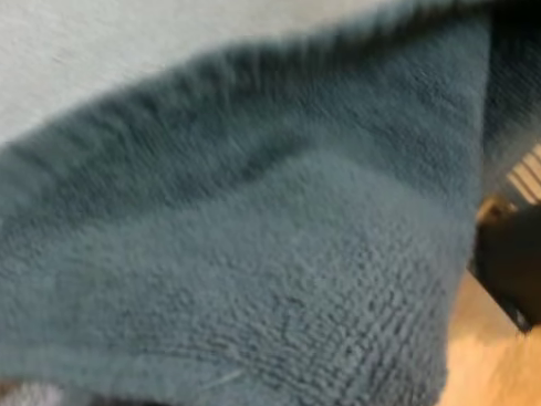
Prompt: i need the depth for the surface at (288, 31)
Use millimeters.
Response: Estimated at 527 mm.

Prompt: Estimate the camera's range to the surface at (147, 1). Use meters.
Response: Looks like 0.477 m.

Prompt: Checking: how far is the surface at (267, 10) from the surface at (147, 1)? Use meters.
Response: About 0.097 m.

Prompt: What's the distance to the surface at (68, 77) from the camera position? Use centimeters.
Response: Roughly 42.8 cm from the viewpoint.

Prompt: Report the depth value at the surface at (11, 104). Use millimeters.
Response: Maybe 406 mm.

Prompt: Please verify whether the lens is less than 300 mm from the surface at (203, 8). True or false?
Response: false

